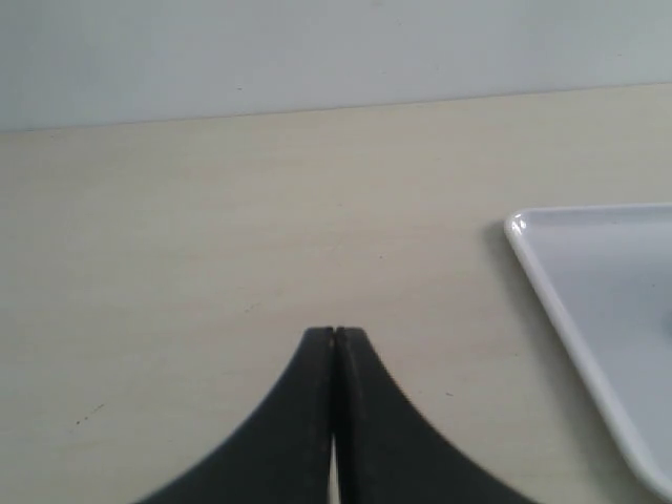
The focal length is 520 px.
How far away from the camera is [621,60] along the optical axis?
2.219 ft

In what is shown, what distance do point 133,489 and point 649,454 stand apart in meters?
0.27

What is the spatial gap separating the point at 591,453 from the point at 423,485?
0.872 feet

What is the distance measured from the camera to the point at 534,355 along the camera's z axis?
332 mm

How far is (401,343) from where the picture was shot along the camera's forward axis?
1.126 ft

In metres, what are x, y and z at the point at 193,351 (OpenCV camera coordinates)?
(-0.093, 0.081, 0.344)

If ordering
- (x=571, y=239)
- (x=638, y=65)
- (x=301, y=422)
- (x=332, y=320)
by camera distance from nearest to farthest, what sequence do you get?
(x=301, y=422), (x=332, y=320), (x=571, y=239), (x=638, y=65)

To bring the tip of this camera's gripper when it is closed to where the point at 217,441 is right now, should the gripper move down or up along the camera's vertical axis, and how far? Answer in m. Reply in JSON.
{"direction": "down", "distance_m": 0.087}

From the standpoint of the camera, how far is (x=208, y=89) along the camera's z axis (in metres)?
0.64

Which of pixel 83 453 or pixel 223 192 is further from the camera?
pixel 223 192

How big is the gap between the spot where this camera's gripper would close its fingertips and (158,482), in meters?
0.21

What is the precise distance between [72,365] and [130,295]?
0.220 ft

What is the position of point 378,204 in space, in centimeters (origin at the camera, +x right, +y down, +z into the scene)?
(4.2, -2.3, 48.2)

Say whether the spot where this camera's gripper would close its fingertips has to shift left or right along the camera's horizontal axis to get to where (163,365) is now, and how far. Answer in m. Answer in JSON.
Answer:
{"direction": "left", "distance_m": 0.112}

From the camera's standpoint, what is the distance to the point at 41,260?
1.404 feet

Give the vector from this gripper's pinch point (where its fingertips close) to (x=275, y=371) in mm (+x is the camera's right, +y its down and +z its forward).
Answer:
(-39, 58, 208)

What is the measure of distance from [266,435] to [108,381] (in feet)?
0.96

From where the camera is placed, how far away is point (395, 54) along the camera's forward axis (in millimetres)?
636

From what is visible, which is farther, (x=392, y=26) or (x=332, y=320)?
(x=392, y=26)

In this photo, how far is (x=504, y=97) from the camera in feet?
2.24

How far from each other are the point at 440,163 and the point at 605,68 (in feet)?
1.02

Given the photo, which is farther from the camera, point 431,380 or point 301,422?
point 431,380

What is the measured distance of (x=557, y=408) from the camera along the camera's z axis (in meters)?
0.30

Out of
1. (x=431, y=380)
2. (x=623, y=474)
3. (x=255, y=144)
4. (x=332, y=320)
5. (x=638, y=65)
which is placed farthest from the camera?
(x=638, y=65)

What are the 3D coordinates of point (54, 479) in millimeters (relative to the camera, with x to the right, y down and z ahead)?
(-148, 133, 276)

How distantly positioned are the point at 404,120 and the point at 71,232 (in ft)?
1.28

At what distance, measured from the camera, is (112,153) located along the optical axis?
1.912 ft
